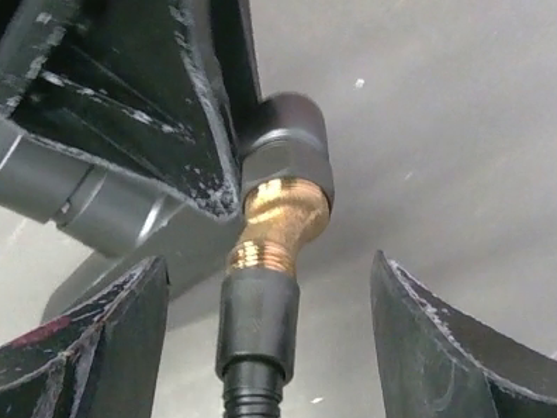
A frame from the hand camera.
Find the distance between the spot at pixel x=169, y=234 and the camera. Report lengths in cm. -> Looks like 21.3 cm.
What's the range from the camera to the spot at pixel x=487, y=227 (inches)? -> Roughly 10.4 in.
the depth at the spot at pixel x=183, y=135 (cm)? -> About 16.9 cm from the camera.
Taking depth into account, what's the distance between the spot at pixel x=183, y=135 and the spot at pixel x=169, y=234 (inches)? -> I'd say 2.2 in.
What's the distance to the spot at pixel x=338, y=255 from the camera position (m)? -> Maybe 0.273 m.
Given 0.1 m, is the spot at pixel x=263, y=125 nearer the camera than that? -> No
